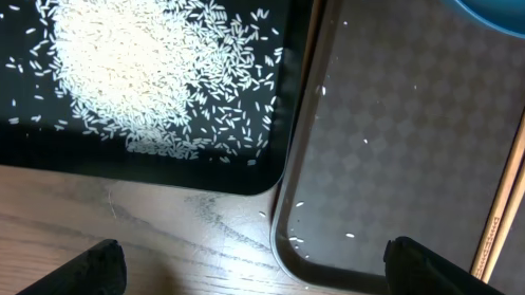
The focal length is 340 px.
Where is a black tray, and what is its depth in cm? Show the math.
Position in the image: (423, 77)
Edge pixels: (303, 102), (507, 152)
Size in pixels = sqrt((507 - 303)^2 + (152 - 102)^2) = 210 px
Actual size: about 17.2 cm
Depth = focal length * actual size / size in pixels = 340 * 17.2 / 210 = 27.8 cm
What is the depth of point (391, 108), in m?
0.264
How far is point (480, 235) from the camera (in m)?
0.289
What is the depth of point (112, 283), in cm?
9.0
